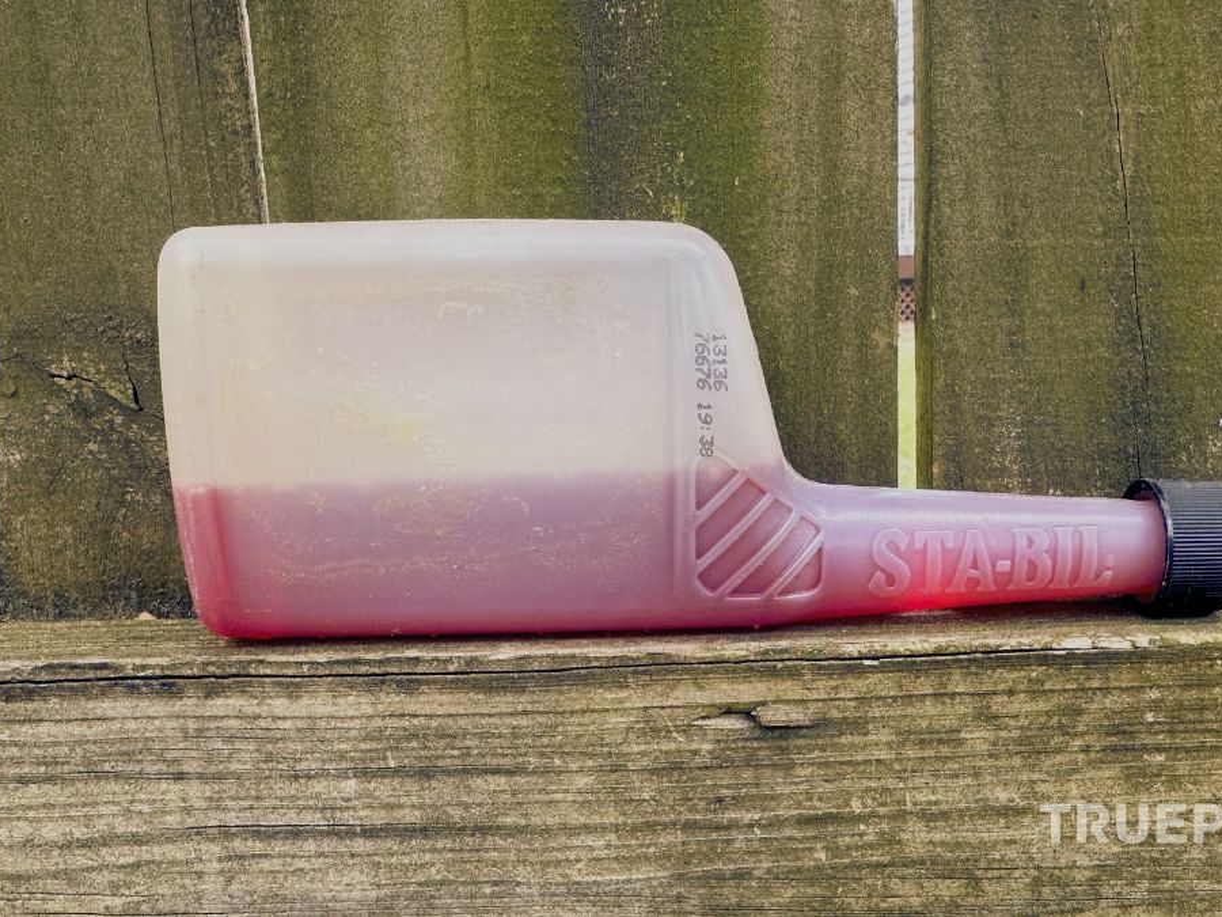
Depth estimate for the bottle neck, please. 23.5 centimetres.
Is the distance from the camera to the point at [642, 33] smaller than the distance from the camera to the point at [600, 688]? Answer yes or no. No.
Is the black screw cap nearer than 29 centimetres to the camera or not? Answer yes or no. Yes.
How far is the translucent plastic bottle at [565, 448] to the black screw cap at [1196, 546]? 13.5 centimetres.
Quick check: how far is the bottle neck at [979, 546] from the point at [600, 688]? 8.5 centimetres.
Let me know the depth of the translucent plastic bottle at [565, 448]. 22.2 centimetres.
Where along the depth axis is the point at [756, 542], counting from the camera? 23.1 centimetres.
